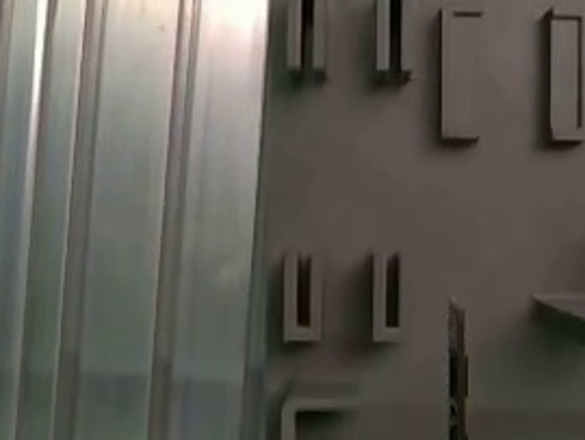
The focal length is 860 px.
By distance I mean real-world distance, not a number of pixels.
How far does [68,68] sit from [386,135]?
0.455 feet

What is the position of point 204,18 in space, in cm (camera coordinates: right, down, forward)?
(-3.7, -8.7, 37.7)

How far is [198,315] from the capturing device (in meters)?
0.38

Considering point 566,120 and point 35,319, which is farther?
point 35,319

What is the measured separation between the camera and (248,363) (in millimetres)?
376

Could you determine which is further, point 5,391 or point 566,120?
point 5,391

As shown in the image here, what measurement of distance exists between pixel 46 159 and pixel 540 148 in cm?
21.2

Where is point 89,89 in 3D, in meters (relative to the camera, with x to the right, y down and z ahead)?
(-0.085, -0.056, 0.379)

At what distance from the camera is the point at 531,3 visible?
362mm

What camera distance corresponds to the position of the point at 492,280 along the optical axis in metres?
0.36

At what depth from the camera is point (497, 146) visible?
36.4 centimetres

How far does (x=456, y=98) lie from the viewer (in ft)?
1.16

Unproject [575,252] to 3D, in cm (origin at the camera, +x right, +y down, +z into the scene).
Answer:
(12.3, 1.4, 36.2)

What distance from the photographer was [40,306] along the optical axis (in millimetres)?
380

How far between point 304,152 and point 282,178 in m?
0.01

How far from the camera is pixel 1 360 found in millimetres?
381

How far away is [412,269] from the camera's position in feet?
1.20

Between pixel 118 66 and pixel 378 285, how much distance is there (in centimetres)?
14.6

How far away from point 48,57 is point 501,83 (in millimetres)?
194

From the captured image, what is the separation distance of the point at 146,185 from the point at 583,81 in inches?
7.56
